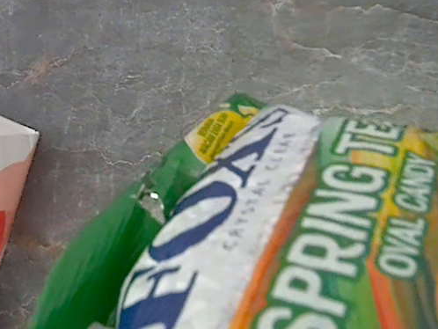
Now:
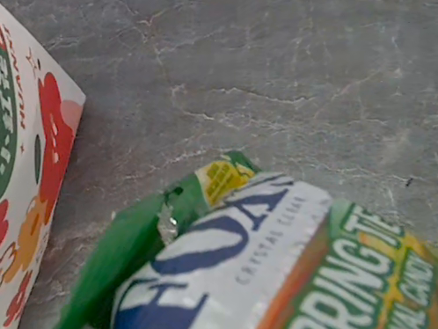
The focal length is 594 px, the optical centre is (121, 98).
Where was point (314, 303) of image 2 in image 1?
moved
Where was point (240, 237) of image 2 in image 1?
moved
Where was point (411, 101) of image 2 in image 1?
out of view
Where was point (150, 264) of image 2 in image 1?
on the gripper
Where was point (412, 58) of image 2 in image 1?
out of view
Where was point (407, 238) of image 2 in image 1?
moved
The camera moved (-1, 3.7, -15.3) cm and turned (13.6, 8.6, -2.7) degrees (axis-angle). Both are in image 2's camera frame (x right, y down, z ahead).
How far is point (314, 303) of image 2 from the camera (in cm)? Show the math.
Match in image 1: it moved, so can't triangulate
Depth by eye ≈ 9.7 cm
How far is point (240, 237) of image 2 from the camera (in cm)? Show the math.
Match in image 1: it moved, so can't triangulate
Depth by eye ≈ 11.2 cm
